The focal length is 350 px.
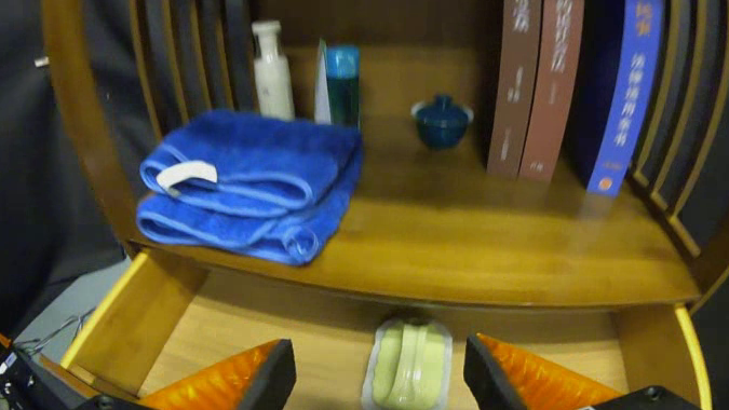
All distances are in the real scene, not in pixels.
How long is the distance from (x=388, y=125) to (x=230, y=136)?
0.238 m

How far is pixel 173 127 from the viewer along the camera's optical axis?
0.337 m

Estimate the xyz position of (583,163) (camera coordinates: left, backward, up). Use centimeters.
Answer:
(-24.8, -34.4, 5.3)

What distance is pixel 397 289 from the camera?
0.796ft

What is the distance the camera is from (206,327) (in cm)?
32.9

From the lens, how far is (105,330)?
0.740 feet

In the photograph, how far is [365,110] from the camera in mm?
514

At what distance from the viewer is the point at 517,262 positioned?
0.839 feet

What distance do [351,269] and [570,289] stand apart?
0.548 feet

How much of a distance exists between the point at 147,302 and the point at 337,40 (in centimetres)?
44.4

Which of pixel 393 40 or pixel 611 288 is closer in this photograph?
pixel 611 288

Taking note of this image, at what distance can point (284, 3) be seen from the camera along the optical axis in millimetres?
422

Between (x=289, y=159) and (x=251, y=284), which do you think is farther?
(x=251, y=284)

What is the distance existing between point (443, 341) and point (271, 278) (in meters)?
0.168

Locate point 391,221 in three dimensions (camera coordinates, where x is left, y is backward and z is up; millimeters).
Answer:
(-23, -309, -17)

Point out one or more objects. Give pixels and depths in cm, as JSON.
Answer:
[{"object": "teal bottle", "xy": [341, 81], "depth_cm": 36.6}, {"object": "small blue lidded cup", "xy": [442, 119], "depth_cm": 38.9}, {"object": "folded blue towel", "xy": [253, 185], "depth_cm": 27.2}, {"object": "white bottle", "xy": [271, 71], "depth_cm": 37.5}, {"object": "pulled-open wooden drawer", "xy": [220, 331], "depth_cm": 32.6}, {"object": "pale green oblong packet", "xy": [407, 368], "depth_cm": 26.7}]

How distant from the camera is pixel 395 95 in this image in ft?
1.597

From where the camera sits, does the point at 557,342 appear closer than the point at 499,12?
Yes
